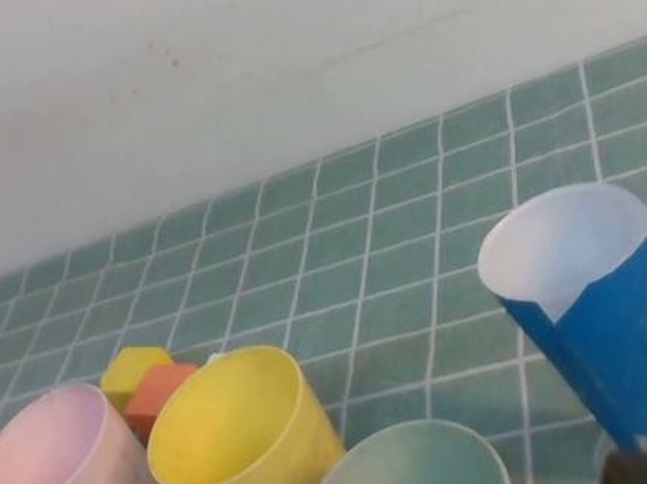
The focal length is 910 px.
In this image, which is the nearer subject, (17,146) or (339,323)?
(339,323)

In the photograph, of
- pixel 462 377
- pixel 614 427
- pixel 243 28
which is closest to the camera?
pixel 614 427

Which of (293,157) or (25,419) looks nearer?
(25,419)

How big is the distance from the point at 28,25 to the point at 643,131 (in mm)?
397

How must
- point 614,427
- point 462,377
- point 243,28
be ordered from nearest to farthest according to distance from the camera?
point 614,427, point 462,377, point 243,28

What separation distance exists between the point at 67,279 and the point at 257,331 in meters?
0.226

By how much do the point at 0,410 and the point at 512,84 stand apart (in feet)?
1.352

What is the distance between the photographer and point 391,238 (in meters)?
0.560

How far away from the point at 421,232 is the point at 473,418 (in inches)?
5.86

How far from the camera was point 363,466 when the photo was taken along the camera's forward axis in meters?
0.359

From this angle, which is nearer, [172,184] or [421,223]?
[421,223]

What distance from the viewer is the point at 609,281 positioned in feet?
0.930

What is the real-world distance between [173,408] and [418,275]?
0.554 ft

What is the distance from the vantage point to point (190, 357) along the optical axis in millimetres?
572

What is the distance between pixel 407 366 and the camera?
47.4cm

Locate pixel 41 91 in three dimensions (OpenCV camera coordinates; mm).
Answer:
(-201, -107, 653)

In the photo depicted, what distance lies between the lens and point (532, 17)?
0.584 metres

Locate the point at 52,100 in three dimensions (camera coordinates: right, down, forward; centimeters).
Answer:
(-19.5, -10.2, 65.8)

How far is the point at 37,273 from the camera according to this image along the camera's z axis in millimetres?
747

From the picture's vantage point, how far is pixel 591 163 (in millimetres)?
525

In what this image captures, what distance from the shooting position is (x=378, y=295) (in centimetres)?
52.7

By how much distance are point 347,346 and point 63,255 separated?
335 millimetres

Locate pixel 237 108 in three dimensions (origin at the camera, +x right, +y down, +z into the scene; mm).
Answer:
(-61, -95, 648)
